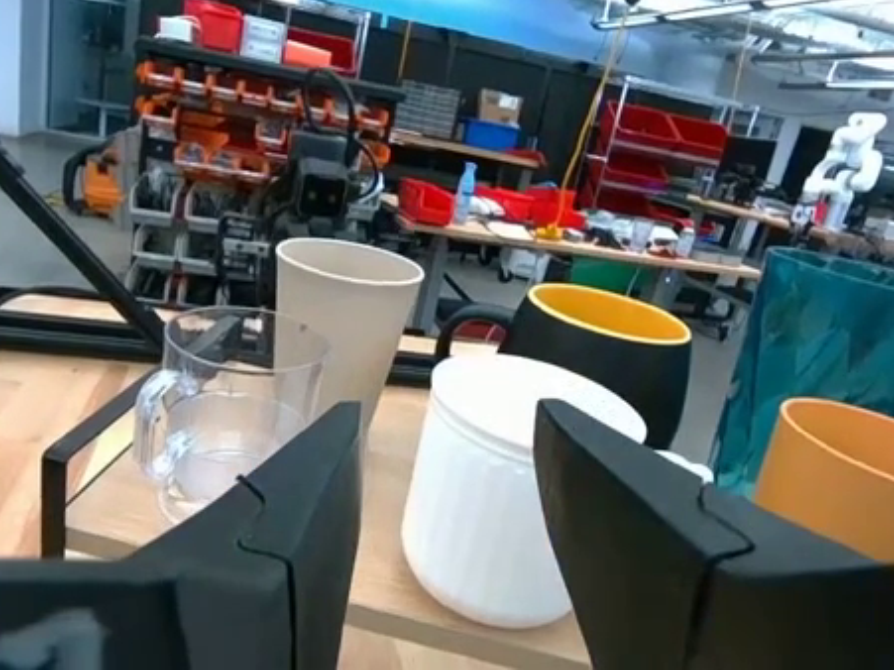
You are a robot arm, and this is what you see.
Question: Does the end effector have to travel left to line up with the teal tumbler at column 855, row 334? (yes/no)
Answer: no

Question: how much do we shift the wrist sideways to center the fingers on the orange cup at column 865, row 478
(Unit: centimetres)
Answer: right by 15.8 cm

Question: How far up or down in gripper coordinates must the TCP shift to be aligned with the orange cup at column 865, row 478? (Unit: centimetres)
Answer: down by 7.7 cm

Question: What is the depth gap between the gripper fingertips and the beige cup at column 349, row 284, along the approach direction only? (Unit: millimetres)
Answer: approximately 204 mm

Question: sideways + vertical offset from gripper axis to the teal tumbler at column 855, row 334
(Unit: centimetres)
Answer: right by 20.0 cm and down by 5.3 cm

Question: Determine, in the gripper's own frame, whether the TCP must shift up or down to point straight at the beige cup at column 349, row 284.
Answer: down

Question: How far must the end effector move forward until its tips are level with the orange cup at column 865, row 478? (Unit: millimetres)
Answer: approximately 93 mm

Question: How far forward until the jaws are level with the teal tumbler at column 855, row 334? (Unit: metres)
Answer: approximately 0.169 m

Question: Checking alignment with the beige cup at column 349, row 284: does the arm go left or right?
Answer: left

